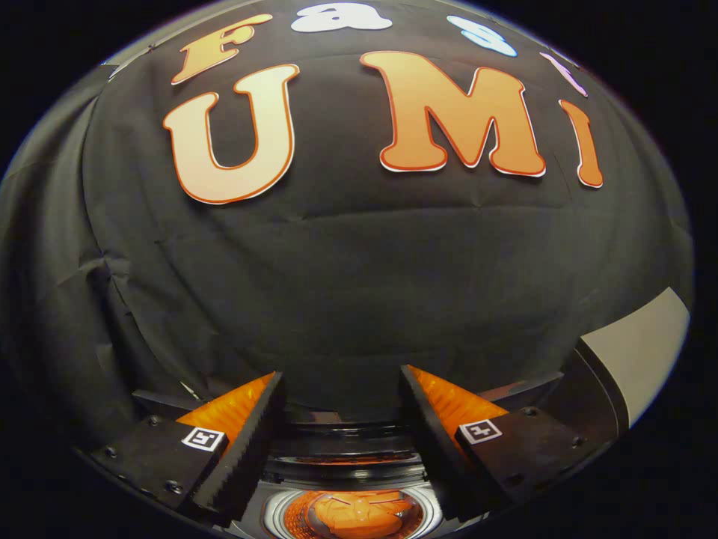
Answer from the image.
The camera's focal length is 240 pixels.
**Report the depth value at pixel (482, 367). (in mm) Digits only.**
615

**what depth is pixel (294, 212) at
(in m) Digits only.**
0.436

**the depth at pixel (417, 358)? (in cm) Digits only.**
58.7

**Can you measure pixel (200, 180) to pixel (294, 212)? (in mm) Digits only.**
234

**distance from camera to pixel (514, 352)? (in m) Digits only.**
0.599

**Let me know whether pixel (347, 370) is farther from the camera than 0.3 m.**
Yes.

